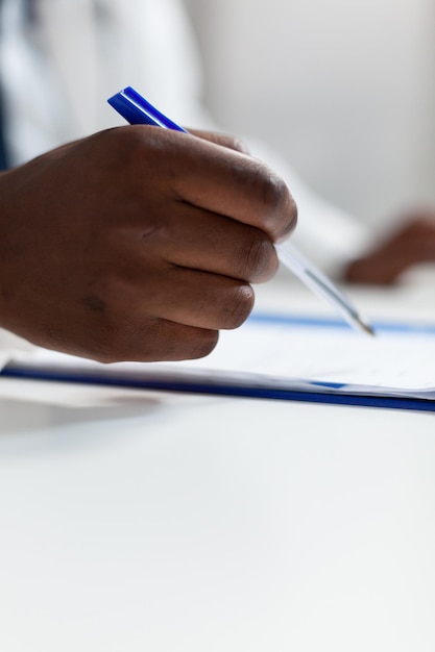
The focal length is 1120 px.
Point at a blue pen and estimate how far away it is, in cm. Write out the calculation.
Pixel: (285, 251)
Edge pixels: (118, 93), (372, 334)
Size in the image = √((372 - 118)² + (334 - 93)²) = 350 px
Real size ≈ 13.5 cm
Depth = focal length · real size / size in the image = 1120 · 13.5 / 350 = 43.2 cm
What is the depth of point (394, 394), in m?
0.409
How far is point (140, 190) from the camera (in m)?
0.370
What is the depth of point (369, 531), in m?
0.308
